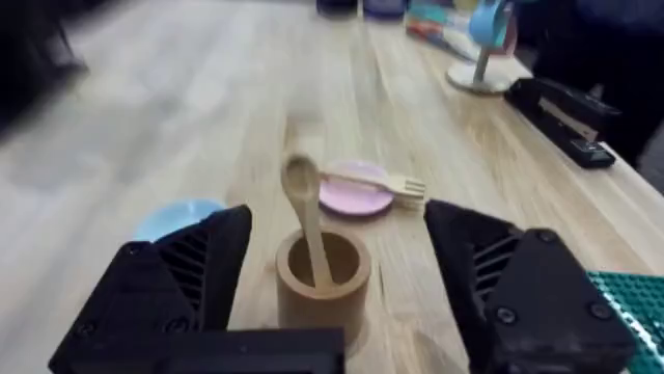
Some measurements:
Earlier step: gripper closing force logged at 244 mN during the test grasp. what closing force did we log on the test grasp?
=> 244 mN
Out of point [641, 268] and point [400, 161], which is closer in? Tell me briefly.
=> Point [641, 268] is closer to the camera.
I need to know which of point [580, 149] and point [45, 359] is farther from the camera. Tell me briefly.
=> Point [580, 149] is the more distant one.
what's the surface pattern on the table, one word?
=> woodgrain
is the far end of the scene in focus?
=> No, the far end of the table looks blurry.
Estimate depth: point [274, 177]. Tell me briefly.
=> 14.8 inches.
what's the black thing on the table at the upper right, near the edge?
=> a stapler
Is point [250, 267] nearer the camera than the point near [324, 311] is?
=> No
